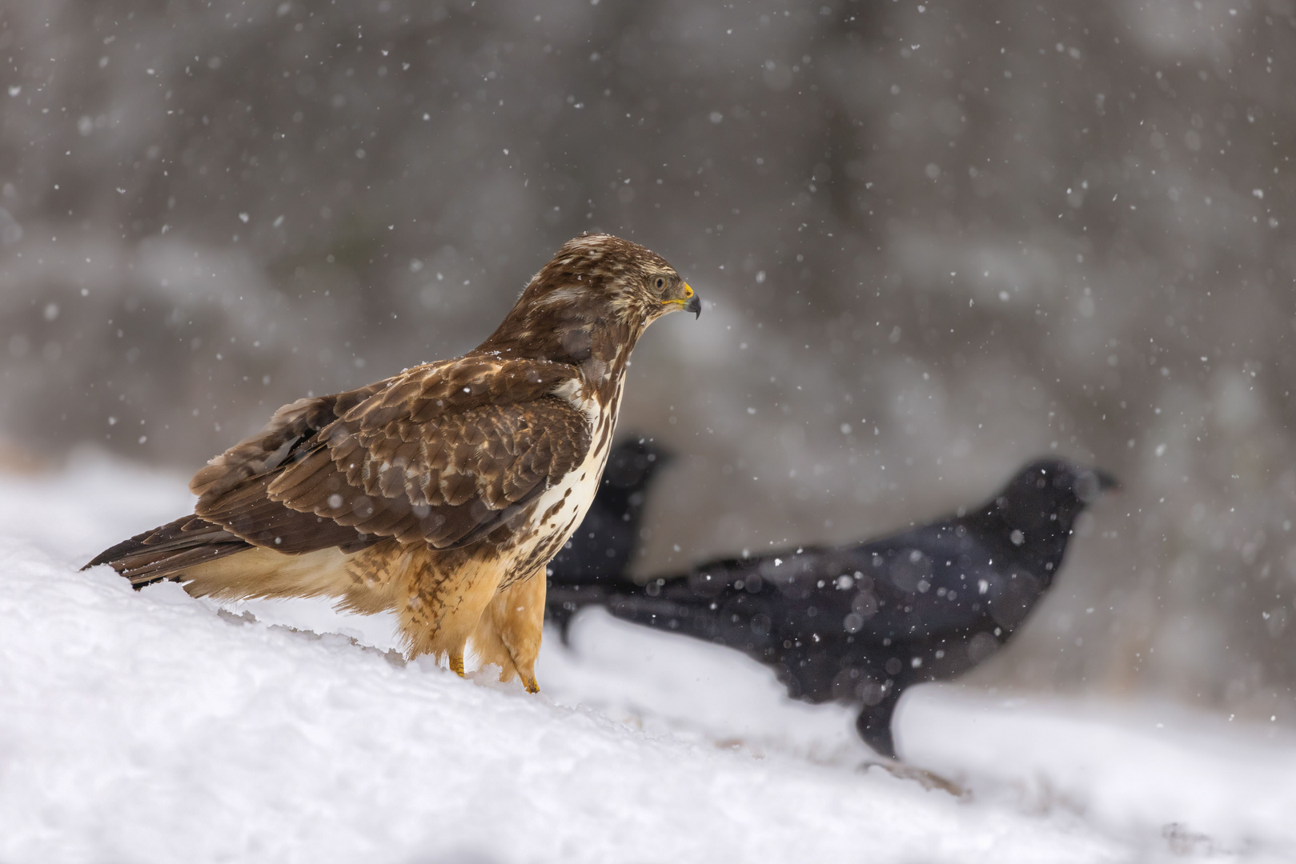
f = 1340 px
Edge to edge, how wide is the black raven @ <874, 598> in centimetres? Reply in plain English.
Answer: 18.7 centimeters
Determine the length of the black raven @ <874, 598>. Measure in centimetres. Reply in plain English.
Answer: 50.9 centimeters.
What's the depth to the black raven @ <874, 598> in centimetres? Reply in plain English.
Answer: About 118.3 centimeters from the camera.
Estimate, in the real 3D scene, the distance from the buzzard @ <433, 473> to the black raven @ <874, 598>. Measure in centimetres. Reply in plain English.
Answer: About 41.8 centimeters apart.
